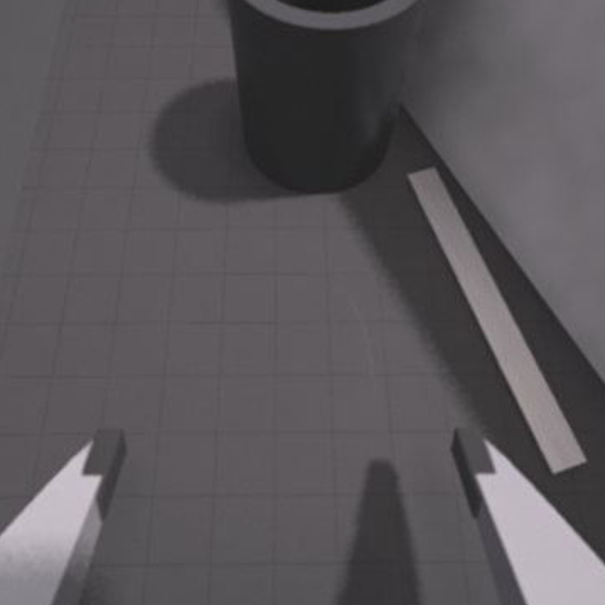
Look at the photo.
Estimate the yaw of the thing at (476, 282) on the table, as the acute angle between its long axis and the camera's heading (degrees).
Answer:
21
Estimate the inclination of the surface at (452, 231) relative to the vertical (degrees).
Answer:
90
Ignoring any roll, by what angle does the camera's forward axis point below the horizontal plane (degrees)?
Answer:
69
